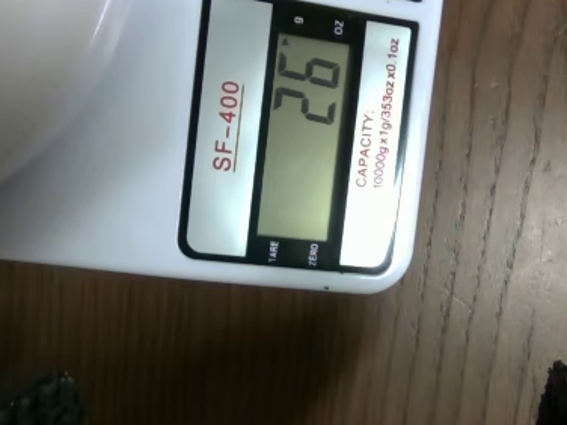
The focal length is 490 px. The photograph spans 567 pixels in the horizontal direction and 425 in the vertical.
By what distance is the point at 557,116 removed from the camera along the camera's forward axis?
14.6cm

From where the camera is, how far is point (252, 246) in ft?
0.418

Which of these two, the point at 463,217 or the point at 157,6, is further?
the point at 463,217

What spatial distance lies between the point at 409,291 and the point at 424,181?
0.034m

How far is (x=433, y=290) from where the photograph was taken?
0.483 feet

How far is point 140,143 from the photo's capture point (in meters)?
0.124

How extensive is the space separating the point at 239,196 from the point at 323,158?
2.4cm

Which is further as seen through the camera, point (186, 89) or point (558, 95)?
point (558, 95)

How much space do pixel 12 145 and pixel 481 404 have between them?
148 millimetres

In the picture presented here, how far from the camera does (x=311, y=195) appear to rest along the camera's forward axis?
129 mm

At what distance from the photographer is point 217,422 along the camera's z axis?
0.149m

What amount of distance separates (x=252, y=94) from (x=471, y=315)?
93 mm

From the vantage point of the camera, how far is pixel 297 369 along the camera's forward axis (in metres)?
0.148

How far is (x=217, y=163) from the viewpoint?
126mm

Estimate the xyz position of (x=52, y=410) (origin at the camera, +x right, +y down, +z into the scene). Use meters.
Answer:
(-0.043, 0.037, 0.092)

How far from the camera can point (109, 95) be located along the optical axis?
0.123 metres

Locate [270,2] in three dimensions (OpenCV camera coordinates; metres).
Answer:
(-0.003, -0.053, 0.126)

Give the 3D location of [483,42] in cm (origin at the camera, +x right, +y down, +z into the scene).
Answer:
(6.1, -5.1, 14.6)

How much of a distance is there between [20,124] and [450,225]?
0.117m

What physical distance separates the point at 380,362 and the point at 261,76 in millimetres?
91

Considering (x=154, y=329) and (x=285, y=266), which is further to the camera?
(x=154, y=329)
